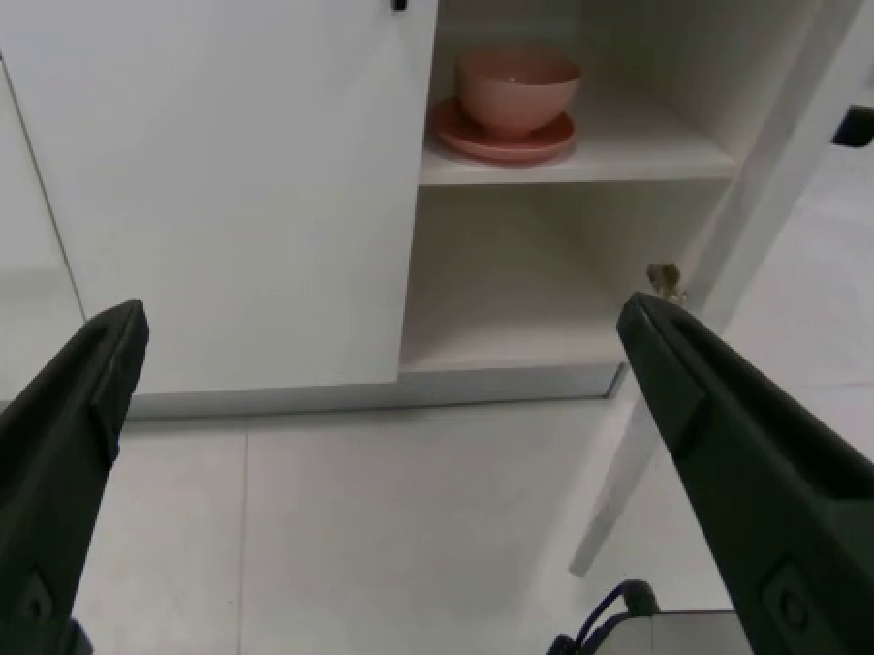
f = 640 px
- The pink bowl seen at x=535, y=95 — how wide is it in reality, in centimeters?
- 12.8 cm.
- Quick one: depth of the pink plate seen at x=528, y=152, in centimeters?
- 70.9 cm.
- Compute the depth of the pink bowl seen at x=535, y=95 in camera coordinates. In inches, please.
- 27.3 in.
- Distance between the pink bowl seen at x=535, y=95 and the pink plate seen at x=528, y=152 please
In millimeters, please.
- 59 mm.
